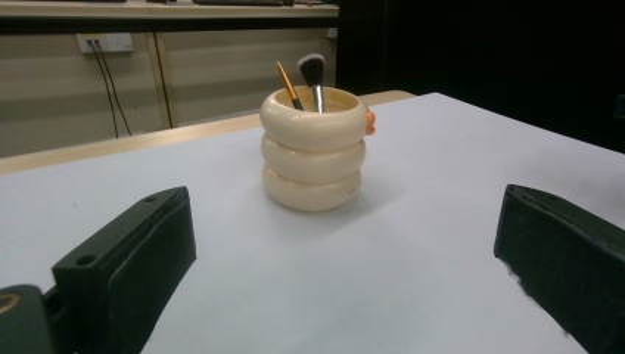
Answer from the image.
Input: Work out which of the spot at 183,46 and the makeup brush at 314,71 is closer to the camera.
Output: the makeup brush at 314,71
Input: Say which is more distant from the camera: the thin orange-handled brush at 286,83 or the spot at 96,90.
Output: the spot at 96,90
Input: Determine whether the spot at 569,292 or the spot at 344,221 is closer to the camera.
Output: the spot at 569,292
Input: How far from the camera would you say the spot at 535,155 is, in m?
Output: 0.449 meters
